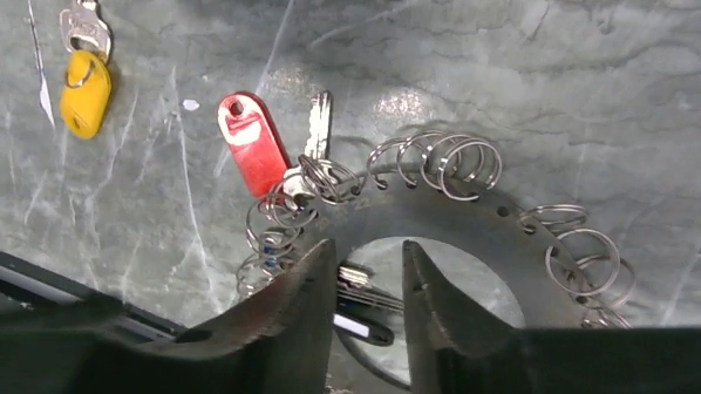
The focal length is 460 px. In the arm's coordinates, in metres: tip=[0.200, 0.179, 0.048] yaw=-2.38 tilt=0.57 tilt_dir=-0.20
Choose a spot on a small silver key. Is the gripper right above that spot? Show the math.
Small silver key: at (82, 24)
Going straight down, the gripper lands at: (404, 205)
Gap right in the picture ~ -0.144 m
Gap up in the picture ~ 0.066 m
Picture right, in the arm's axes = (cos(yaw), sin(yaw)) = (cos(-2.38), sin(-2.38)) = (-0.724, -0.690)
Picture up, in the arm's axes = (-sin(yaw), cos(yaw)) = (0.690, -0.724)
Move = gap right * picture right + gap up * picture up = -0.144 * (-0.724, -0.690) + 0.066 * (0.690, -0.724) = (0.150, 0.052) m
Goal = tip + move = (0.200, 0.179) + (0.150, 0.052) = (0.350, 0.231) m
Length of the move = sqrt(0.150**2 + 0.052**2) = 0.159 m
Lined up (within 0.02 m)? 0.159 >= 0.02, so no
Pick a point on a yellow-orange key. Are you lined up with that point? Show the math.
Yellow-orange key: at (87, 90)
Going straight down, the gripper lands at: (404, 205)
Gap right in the picture ~ -0.146 m
Gap up in the picture ~ 0.038 m
Picture right, in the arm's axes = (cos(yaw), sin(yaw)) = (cos(-2.38), sin(-2.38)) = (-0.724, -0.690)
Picture up, in the arm's axes = (-sin(yaw), cos(yaw)) = (0.690, -0.724)
Move = gap right * picture right + gap up * picture up = -0.146 * (-0.724, -0.690) + 0.038 * (0.690, -0.724) = (0.132, 0.073) m
Goal = tip + move = (0.200, 0.179) + (0.132, 0.073) = (0.332, 0.252) m
Length of the move = sqrt(0.132**2 + 0.073**2) = 0.151 m
Lined up (within 0.02 m)? 0.151 >= 0.02, so no
